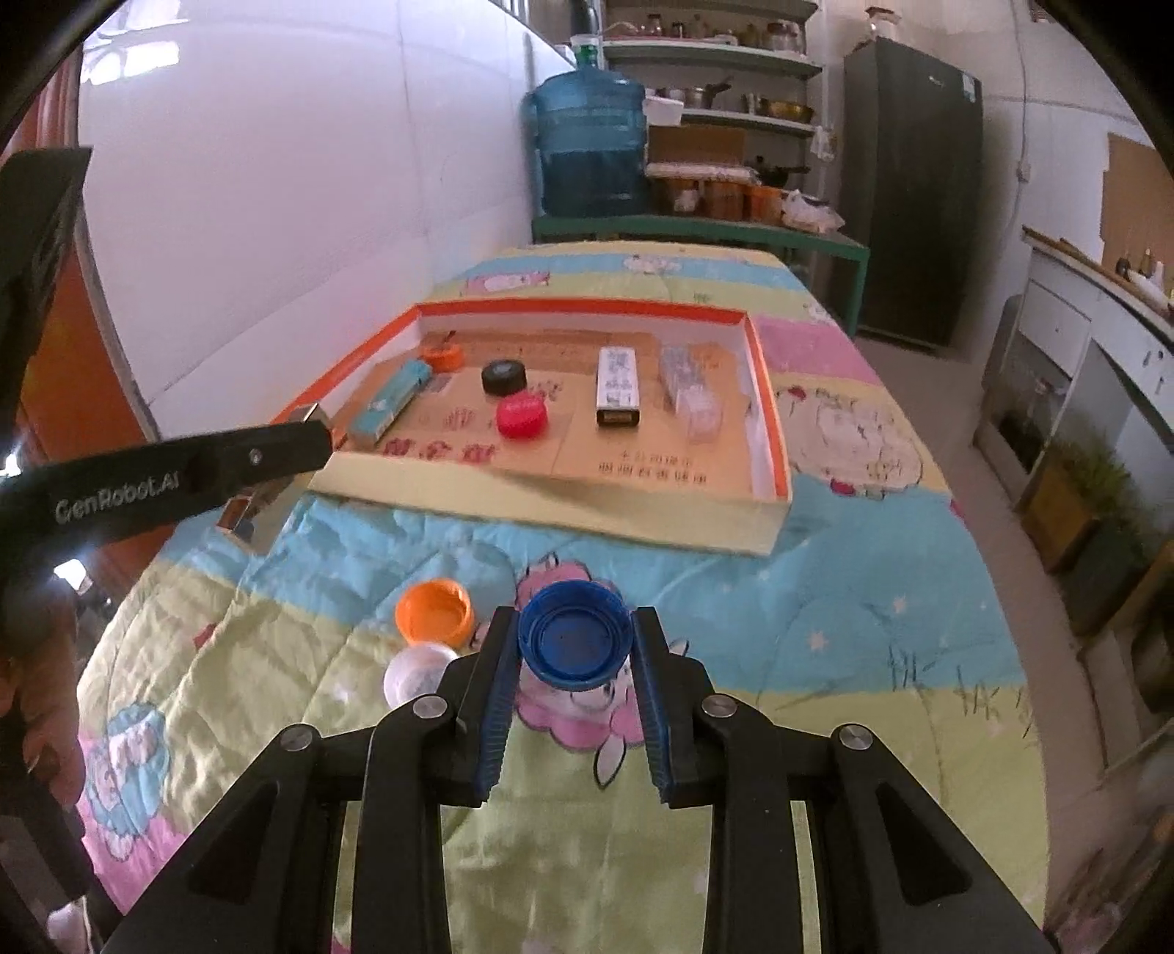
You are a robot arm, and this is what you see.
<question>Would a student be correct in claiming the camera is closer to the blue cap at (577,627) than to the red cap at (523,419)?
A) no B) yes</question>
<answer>B</answer>
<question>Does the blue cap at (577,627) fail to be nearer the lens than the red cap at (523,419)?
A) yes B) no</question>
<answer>B</answer>
